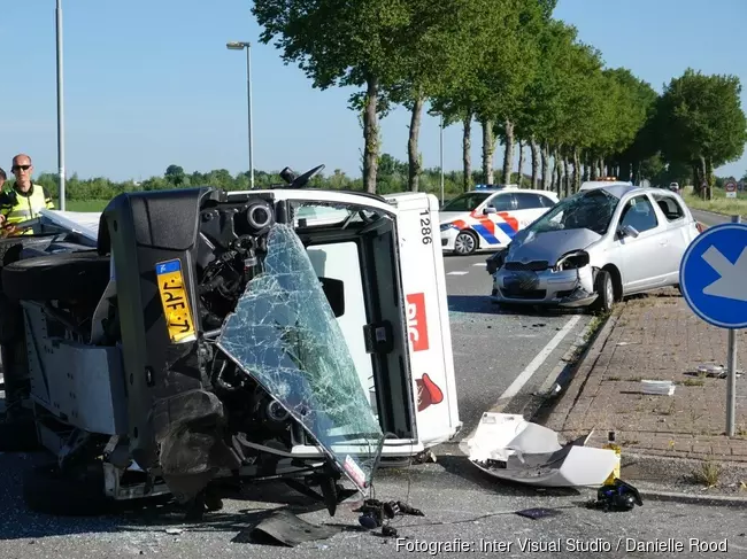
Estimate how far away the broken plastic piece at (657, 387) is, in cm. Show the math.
Edges: (639, 386), (675, 388)
Real size ≈ 28.0 cm
Size in pixels = √((675 − 639)² + (388 − 386)²) = 36 px
Focal length ≈ 1090 px
Depth = focal length × real size ÷ size in pixels = 1090 × 28.0 ÷ 36 = 847.8 cm
